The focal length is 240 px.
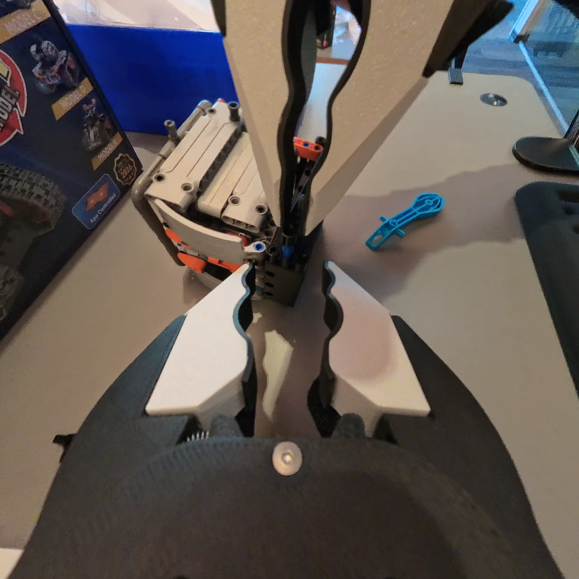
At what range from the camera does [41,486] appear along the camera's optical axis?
146 millimetres

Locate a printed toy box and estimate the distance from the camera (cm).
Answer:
(47,156), 18.4 cm

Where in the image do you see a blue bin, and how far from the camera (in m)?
[150, 72], 0.246 m

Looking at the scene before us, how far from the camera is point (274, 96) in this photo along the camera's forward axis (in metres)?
0.079

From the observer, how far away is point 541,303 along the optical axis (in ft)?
0.653

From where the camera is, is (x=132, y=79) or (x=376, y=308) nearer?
(x=376, y=308)

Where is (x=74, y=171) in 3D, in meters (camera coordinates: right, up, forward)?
(-0.182, 0.099, 0.205)

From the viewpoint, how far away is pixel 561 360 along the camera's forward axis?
178mm

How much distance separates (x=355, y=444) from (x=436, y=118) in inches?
16.58

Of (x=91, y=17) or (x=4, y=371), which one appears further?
(x=91, y=17)

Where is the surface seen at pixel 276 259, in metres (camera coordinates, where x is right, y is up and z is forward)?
(-0.007, 0.017, 0.133)

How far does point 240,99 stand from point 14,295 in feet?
0.756

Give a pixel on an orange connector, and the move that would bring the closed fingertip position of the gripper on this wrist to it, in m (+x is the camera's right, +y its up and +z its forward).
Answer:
(308, 147), offset (0.012, 0.072, -0.002)

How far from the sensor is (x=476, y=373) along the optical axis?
0.571 feet

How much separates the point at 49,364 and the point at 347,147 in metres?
0.243

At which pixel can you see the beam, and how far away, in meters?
(282,282), 0.149 meters

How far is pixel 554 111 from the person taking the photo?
196.5 cm

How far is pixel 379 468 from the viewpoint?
4.7 cm

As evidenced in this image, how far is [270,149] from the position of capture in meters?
0.089

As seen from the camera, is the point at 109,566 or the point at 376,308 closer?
the point at 109,566

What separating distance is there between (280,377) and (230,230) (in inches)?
4.19
